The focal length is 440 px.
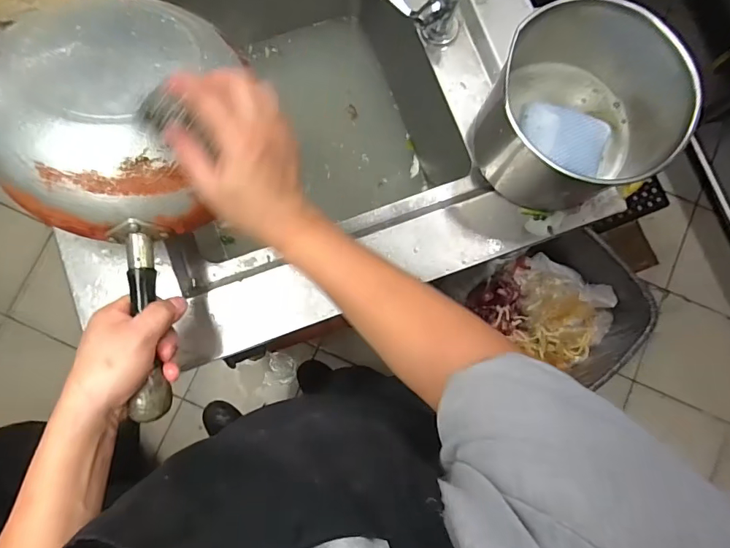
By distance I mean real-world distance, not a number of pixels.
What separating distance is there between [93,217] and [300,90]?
49.5 centimetres

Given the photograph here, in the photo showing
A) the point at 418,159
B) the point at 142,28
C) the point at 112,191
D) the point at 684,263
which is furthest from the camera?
the point at 684,263

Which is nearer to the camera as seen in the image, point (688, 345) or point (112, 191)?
point (112, 191)

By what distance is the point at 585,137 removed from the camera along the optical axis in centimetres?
52.7

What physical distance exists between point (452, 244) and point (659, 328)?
1.24 metres

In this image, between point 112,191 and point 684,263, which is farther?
point 684,263

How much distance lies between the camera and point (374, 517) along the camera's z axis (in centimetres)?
20.5

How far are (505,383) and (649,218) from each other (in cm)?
142.4

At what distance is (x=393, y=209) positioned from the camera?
21.67 inches

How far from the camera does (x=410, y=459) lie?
26.3 cm

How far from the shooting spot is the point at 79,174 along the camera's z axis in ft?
1.20

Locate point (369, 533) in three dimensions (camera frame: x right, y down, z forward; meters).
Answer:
(0.002, 0.118, 0.198)

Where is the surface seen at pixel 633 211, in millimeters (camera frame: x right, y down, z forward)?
(847, -196, 1475)

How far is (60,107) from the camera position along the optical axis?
1.186 ft

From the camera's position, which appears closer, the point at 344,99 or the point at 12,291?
the point at 344,99

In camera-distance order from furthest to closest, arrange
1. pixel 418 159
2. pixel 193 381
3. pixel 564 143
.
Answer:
pixel 193 381, pixel 418 159, pixel 564 143

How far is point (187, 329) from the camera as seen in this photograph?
0.49 meters

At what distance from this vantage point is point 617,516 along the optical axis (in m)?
0.17

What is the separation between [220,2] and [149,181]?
0.53m

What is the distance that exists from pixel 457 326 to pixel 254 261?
0.28 meters

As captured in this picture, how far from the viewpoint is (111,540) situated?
7.70 inches

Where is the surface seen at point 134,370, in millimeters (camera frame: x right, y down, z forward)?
(-192, 81, 356)

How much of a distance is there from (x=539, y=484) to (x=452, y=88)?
0.50 meters
